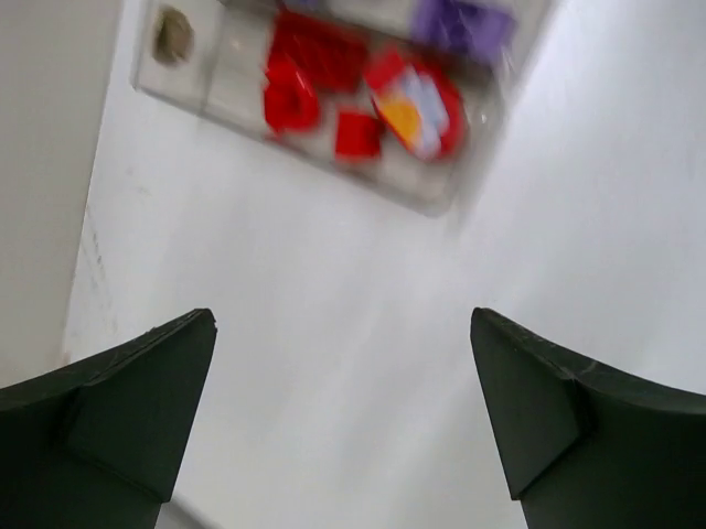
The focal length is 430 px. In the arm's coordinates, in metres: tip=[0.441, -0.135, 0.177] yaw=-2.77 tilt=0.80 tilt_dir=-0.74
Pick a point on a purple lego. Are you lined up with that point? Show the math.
Purple lego: at (457, 27)
Going straight down, the gripper lands at: (446, 253)
Offset right in the picture ≈ 0.009 m
Offset up in the picture ≈ 0.133 m
Picture right, in the arm's axes = (cos(yaw), sin(yaw)) = (cos(-2.77), sin(-2.77)) = (-0.932, -0.363)
Picture up, in the arm's axes = (-sin(yaw), cos(yaw)) = (0.363, -0.932)
Move = offset right × picture right + offset up × picture up = 0.009 × (-0.932, -0.363) + 0.133 × (0.363, -0.932) = (0.040, -0.127) m
New position = tip + move = (0.441, -0.135) + (0.040, -0.127) = (0.481, -0.262) m
Length of the move = √(0.040² + (-0.127)²) = 0.133 m
Lined up (within 0.02 m)? 0.133 ≥ 0.02, so no
